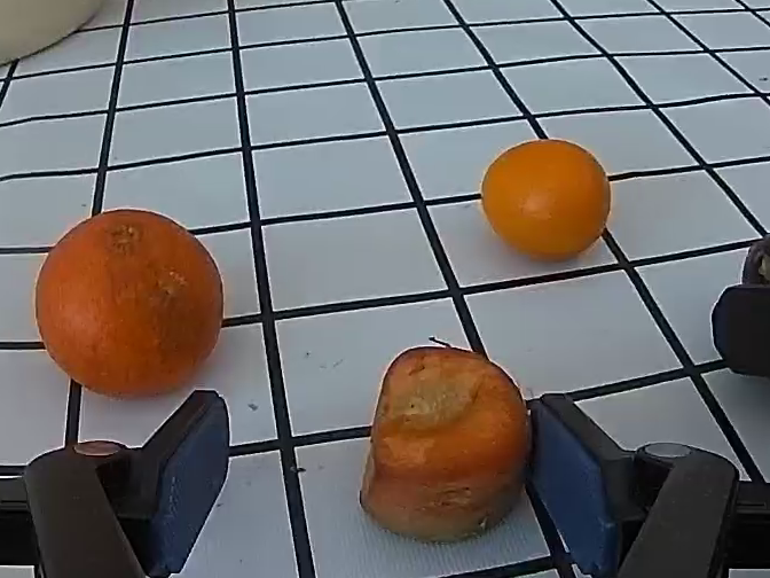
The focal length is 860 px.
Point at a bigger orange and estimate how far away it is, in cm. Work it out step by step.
Pixel: (127, 290)
Opposite edges: (129, 210), (129, 396)
Size in the image = 396 - 210 = 186 px
True size ≈ 3.9 cm
Depth = focal length × true size / size in the image = 860 × 3.9 / 186 = 18.0 cm
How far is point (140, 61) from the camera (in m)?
0.324
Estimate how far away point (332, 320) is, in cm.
20.4
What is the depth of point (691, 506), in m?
0.084
